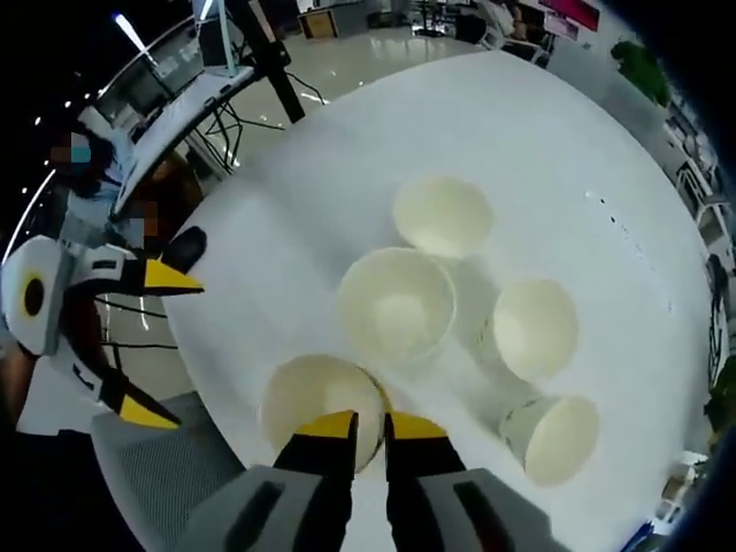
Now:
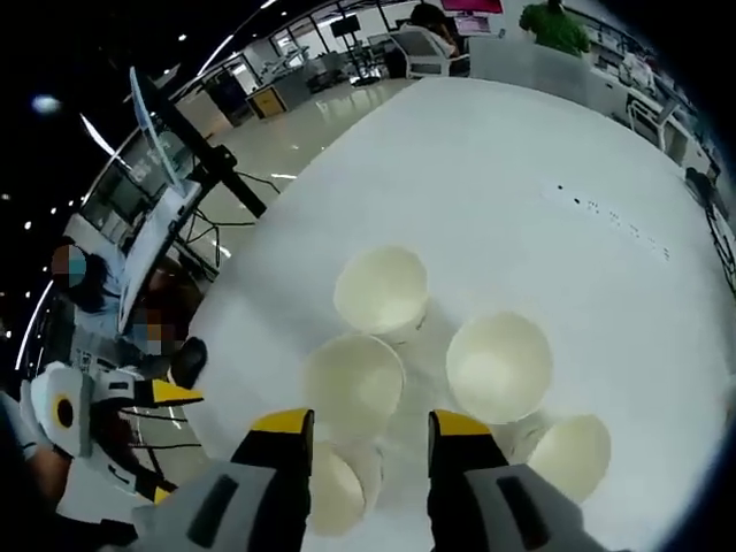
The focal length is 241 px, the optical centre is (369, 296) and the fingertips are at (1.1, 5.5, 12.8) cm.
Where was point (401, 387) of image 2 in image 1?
[450, 318]
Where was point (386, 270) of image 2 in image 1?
[454, 201]
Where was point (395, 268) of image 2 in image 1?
[462, 202]
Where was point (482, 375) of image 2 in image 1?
[514, 330]
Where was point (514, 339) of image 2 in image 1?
[549, 307]
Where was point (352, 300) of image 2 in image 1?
[412, 218]
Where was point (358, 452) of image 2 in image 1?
[389, 376]
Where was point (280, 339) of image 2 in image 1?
[292, 250]
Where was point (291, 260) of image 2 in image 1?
[326, 169]
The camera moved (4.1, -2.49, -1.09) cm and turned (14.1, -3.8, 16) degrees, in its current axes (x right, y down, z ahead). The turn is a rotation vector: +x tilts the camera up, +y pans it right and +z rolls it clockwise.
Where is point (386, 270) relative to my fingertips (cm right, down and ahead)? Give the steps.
Same point in image 1: (454, 201)
Lens distortion: small
With the camera's turn undone = (454, 201) rotated by (-14.1, 3.8, -16) degrees = (445, 242)
Shift in x = 445 - 386 = 59 px
Pixels from centre = 445 - 369 = 76 px
Depth = (focal length * move right - pixels from centre * move ahead) / shift = (241 * 4.1 - 76 * (-1.09)) / 59 = (988.1 - (-82.84)) / 59 = 1070.94 / 59 = 18.2 cm
Right of the camera = (x - centre x) * depth / focal length = (386 - 369) * 18.2 / 241 = 1.3 cm
Down from the camera = (y - centre y) * depth / focal length = (270 - 296) * 18.2 / 241 = -2.0 cm
Offset = (right, down, depth) - fingertips = (1.3, -2.0, 18.2) - (1.1, 5.5, 12.8) = (0.2, -7.5, 5.4) cm
Between the fingers? no
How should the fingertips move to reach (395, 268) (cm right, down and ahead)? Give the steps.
Same point in image 1: (462, 202)
Lens distortion: too large to triangulate
Depth by eye ~ 18.5 cm
Right of the camera = (x - centre x) * depth / focal length = (395 - 369) * 18.5 / 241 = 2.0 cm
Down from the camera = (y - centre y) * depth / focal length = (268 - 296) * 18.5 / 241 = -2.1 cm
Offset = (right, down, depth) - fingertips = (2.0, -2.1, 18.5) - (1.1, 5.5, 12.8) = (0.9, -7.6, 5.7) cm
Between the fingers? no
